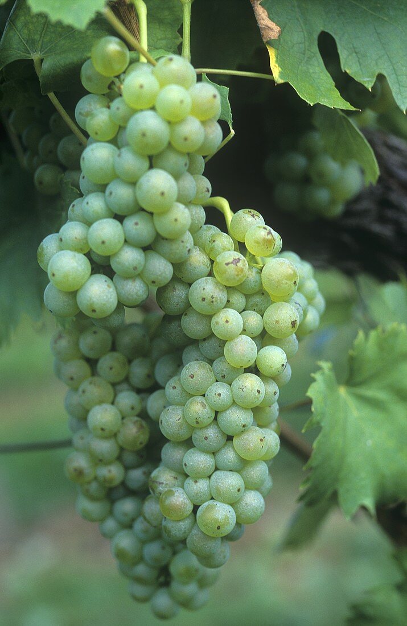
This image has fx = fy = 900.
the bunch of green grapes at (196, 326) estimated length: 19.5 cm
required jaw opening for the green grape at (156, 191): 1.4 cm
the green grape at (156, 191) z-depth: 27.8 cm
